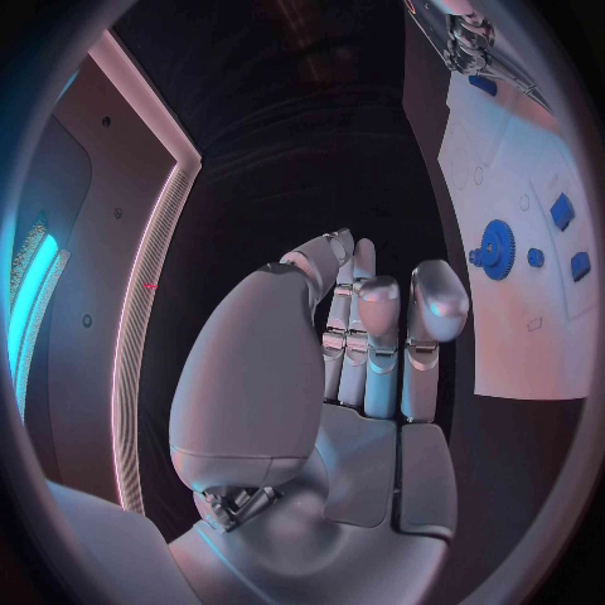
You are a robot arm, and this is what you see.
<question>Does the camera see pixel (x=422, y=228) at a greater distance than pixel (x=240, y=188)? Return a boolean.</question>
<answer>False</answer>
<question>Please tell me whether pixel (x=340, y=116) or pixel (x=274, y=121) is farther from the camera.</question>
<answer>Pixel (x=274, y=121).</answer>
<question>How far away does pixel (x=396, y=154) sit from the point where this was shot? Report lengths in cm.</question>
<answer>72 cm.</answer>
